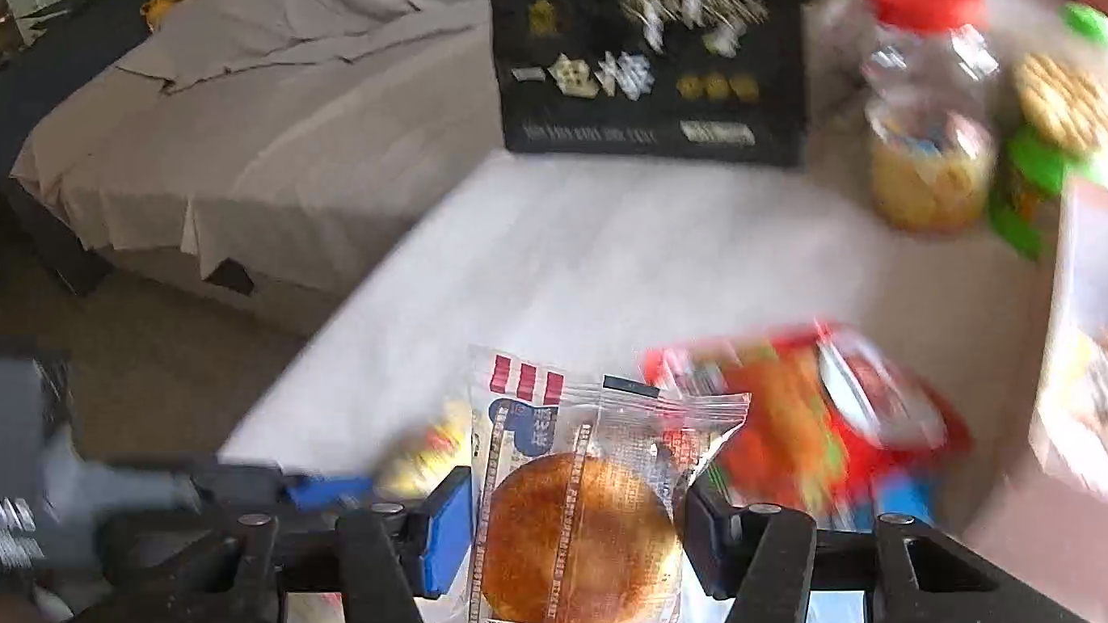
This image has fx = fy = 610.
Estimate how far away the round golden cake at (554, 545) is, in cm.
12.2
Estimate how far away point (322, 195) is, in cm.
73.1
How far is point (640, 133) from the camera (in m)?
0.42
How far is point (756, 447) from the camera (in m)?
0.22
